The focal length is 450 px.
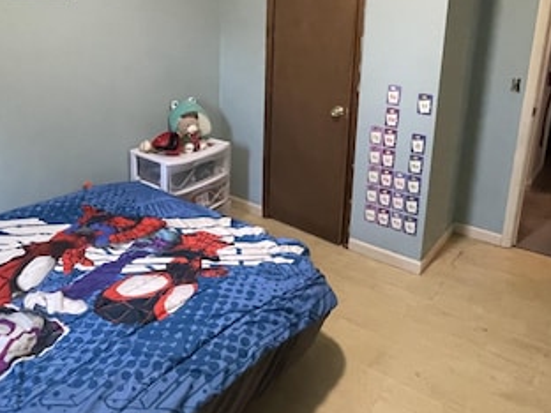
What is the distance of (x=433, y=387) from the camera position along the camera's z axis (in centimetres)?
202

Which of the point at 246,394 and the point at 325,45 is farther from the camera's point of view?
the point at 325,45

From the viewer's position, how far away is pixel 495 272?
2.81 metres

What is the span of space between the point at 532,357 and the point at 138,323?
1.74 meters

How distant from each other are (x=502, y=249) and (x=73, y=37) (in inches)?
115

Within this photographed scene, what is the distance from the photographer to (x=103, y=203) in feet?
7.60

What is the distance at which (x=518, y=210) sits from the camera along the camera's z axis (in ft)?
9.85

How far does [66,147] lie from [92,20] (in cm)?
73

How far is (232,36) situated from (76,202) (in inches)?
61.5

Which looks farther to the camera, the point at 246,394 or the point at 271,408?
the point at 271,408

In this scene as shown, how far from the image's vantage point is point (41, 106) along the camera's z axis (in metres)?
2.35

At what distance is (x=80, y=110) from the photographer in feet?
8.28

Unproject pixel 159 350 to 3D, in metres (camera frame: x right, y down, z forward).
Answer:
(-0.34, 0.40, 1.44)

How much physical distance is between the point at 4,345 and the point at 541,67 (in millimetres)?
2926

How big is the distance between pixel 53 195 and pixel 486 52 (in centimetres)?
274

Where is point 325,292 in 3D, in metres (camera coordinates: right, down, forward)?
(0.20, 0.31, 1.86)

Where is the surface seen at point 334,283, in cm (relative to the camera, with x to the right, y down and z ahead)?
(33, 39, 266)

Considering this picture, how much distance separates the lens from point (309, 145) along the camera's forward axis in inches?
116

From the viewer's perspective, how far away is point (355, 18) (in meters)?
2.46

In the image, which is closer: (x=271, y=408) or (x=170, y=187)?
(x=271, y=408)

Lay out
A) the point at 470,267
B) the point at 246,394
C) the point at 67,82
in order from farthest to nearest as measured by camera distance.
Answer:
the point at 470,267, the point at 67,82, the point at 246,394

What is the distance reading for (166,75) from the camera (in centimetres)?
289

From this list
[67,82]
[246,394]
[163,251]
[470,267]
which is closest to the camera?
[246,394]
